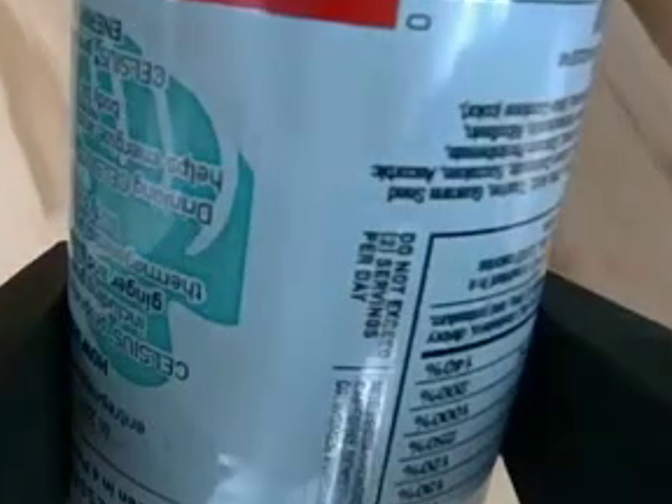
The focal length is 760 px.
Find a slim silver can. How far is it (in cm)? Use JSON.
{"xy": [327, 122], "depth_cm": 6.4}
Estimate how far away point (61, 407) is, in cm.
8.8
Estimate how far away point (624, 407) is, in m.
0.07
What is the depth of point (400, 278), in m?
0.07
